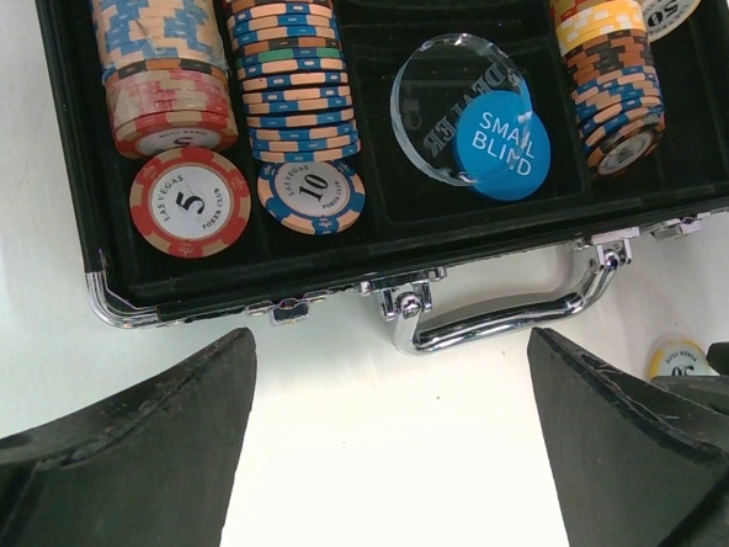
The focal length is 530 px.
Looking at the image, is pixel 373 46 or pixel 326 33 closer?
pixel 326 33

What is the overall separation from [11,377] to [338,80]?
0.154 meters

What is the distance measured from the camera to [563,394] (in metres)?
0.118

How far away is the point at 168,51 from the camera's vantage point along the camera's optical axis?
0.169 metres

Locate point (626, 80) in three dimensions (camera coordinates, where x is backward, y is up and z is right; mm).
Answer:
(-218, 82, 111)

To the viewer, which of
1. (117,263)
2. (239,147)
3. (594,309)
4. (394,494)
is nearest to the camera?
(117,263)

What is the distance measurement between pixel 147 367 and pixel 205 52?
0.114m

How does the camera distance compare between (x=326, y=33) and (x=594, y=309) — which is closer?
(x=326, y=33)

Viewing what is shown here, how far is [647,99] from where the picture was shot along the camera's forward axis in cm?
21.8

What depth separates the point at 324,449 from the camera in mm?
214

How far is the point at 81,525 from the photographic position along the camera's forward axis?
6.9 cm

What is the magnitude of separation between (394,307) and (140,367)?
0.097 meters

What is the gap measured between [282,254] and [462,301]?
8.8cm

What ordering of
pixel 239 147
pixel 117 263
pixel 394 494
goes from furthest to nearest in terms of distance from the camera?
pixel 394 494 → pixel 239 147 → pixel 117 263

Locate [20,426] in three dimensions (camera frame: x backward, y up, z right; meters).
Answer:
(-0.189, -0.053, -0.119)

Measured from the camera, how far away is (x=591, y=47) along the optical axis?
22.3 cm

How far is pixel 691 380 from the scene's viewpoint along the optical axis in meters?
0.235

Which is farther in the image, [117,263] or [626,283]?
[626,283]

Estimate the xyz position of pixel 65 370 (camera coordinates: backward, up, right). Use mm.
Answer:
(-194, -34, -106)

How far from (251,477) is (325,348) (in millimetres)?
57

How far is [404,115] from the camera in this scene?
214 millimetres

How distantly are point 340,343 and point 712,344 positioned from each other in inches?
7.91

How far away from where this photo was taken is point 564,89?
9.16 inches
